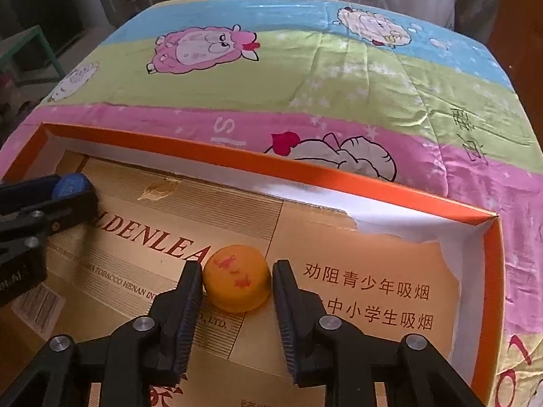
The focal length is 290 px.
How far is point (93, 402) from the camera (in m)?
0.097
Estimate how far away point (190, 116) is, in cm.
20.2
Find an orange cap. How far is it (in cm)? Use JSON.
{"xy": [237, 283], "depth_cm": 11.1}
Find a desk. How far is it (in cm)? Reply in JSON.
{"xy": [338, 73], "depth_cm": 21.2}
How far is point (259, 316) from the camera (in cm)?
11.8
